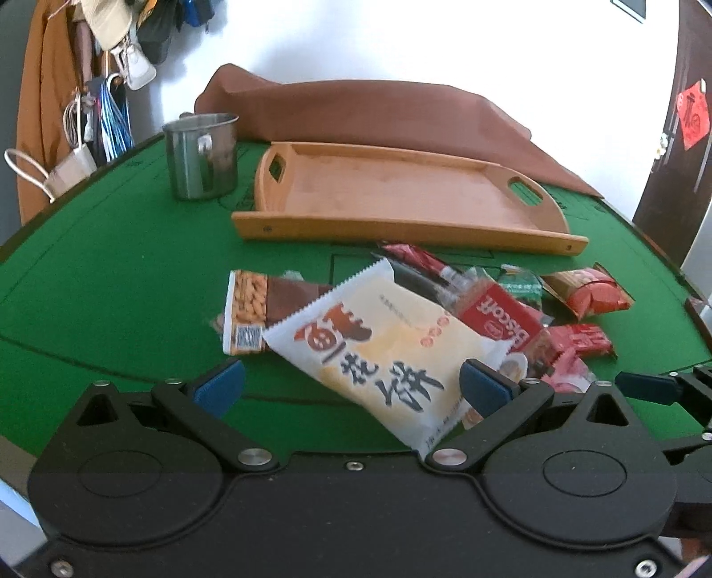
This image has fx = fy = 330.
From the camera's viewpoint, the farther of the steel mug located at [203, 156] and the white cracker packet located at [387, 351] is the steel mug.
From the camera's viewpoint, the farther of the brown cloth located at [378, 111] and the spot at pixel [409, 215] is the brown cloth located at [378, 111].
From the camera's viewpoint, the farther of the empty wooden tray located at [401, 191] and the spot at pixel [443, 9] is the spot at pixel [443, 9].
